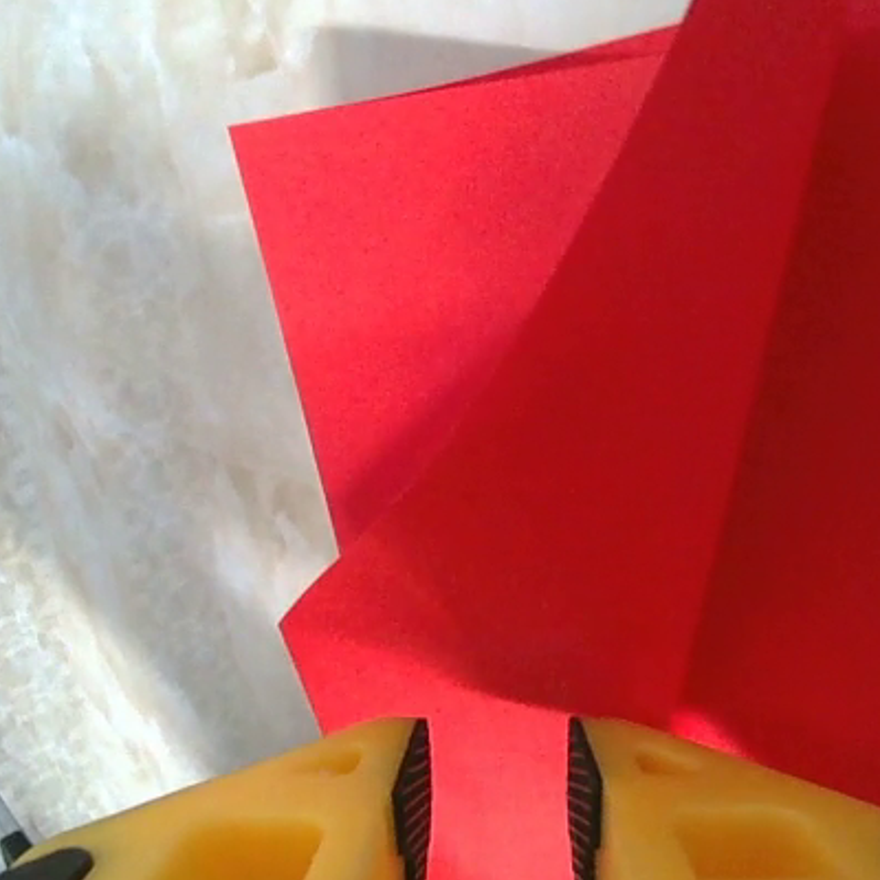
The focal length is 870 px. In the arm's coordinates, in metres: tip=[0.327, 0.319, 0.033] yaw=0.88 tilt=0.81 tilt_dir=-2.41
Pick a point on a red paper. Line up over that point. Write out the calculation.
Red paper: pixel (458, 218)
Where the gripper would land: (550, 725)
Gap right in the image ≈ -0.025 m
Gap up in the image ≈ 0.054 m
Image right, in the arm's axes = (cos(yaw), sin(yaw)) = (cos(0.88), sin(0.88)) = (0.637, 0.771)
Image up, in the arm's axes = (-sin(yaw), cos(yaw)) = (-0.771, 0.637)
Move = gap right * image right + gap up * image up = -0.025 * (0.637, 0.771) + 0.054 * (-0.771, 0.637) = (-0.058, 0.015) m
New position = tip + move = (0.327, 0.319) + (-0.058, 0.015) = (0.269, 0.334) m
Length of the move = sqrt((-0.058)^2 + 0.015^2) = 0.060 m
Lined up before moving (within 0.02 m)? 0.060 >= 0.02, so no
